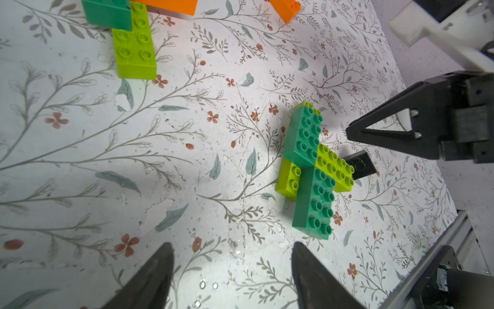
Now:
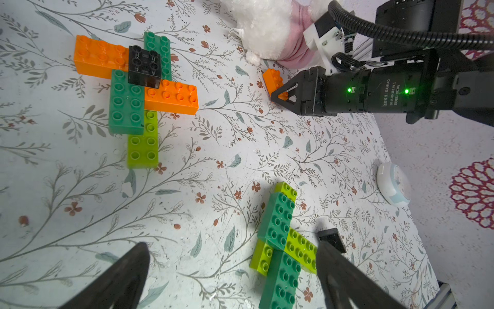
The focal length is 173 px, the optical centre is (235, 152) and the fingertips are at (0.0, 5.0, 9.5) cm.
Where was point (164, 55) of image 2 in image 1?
out of view
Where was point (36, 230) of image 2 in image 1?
[11, 142]
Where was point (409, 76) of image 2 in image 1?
out of view
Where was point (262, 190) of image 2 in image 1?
[280, 114]
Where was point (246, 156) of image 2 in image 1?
[259, 76]
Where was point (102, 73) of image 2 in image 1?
out of view
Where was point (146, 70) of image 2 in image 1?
out of view
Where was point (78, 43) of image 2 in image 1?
out of view
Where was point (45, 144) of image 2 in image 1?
[3, 39]
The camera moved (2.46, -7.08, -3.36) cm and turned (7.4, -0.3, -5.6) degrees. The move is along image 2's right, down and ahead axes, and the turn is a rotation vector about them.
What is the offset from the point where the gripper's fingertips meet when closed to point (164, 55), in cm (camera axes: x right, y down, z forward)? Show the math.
Match in image 1: out of view, so can't triangulate
Depth ≈ 22.8 cm
Right of the camera ≈ -9.3 cm
Down from the camera ≈ -12.0 cm
From the fingertips = (right, down, depth) - fingertips = (-9.3, -12.0, 22.8) - (0.0, 5.0, 9.5) = (-9.3, -17.0, 13.3) cm
Between the fingers? no
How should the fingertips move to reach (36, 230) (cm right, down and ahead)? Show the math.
Match in image 1: (11, 142)
Lens distortion: small
Without the rotation = (11, 142) rotated by (-7.4, 0.3, 5.6) degrees = (16, 143)
Parallax in y = 143 - 230 = -87 px
Pixels from centre = 143 - 152 = -9 px
Depth = (focal length × move down - pixels from centre × move ahead) / parallax = (173 × (-7.08) - (-9) × (-3.36)) / (-87) = (-1224.84 - 30.24) / (-87) = -1255.08 / (-87) = 14.4 cm
Right of the camera ≈ -16.6 cm
Down from the camera ≈ 6.1 cm
From the fingertips = (right, down, depth) - fingertips = (-16.6, 6.1, 14.4) - (0.0, 5.0, 9.5) = (-16.6, 1.1, 4.9) cm
Between the fingers? no
